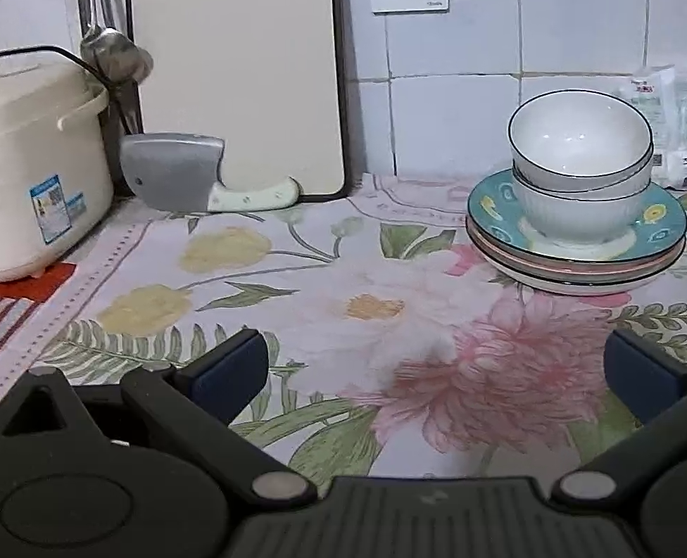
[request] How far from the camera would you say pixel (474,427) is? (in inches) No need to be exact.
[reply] 12
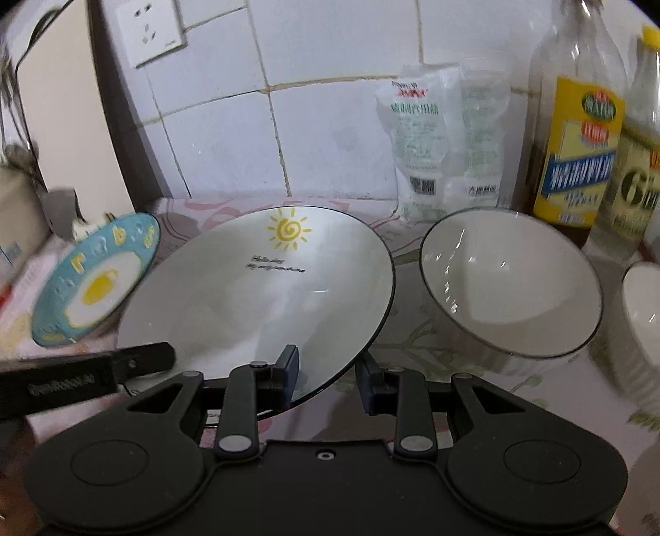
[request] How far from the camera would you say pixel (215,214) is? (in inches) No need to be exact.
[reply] 13
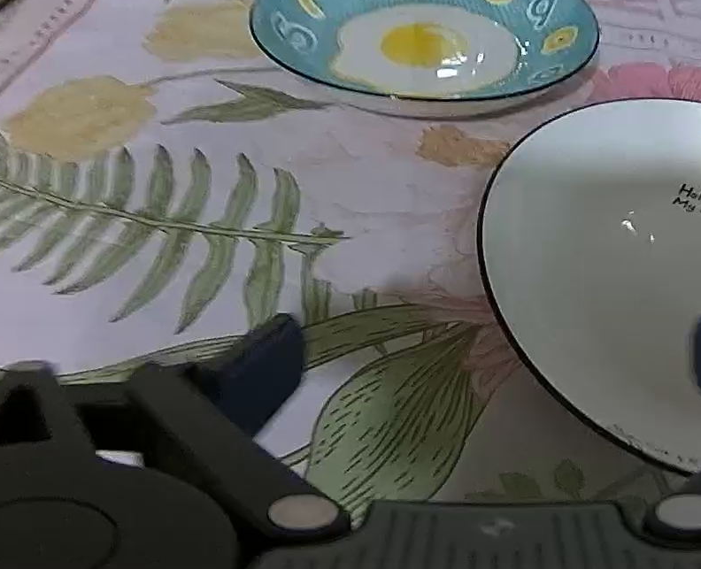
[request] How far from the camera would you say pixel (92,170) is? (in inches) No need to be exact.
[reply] 12
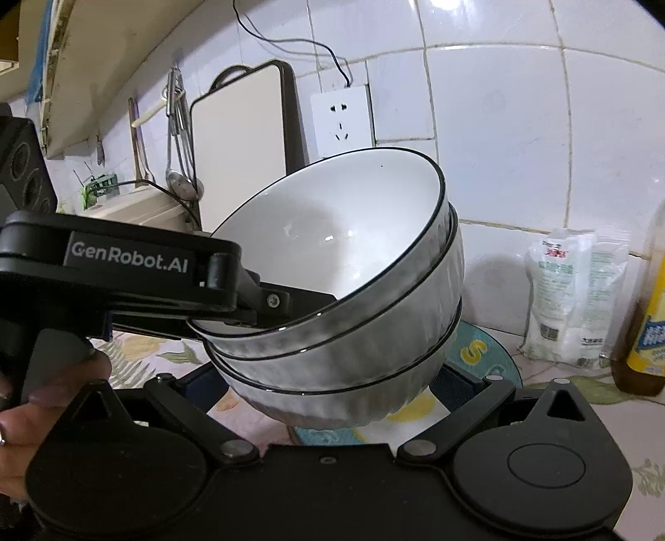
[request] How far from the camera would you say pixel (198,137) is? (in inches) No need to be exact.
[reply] 20
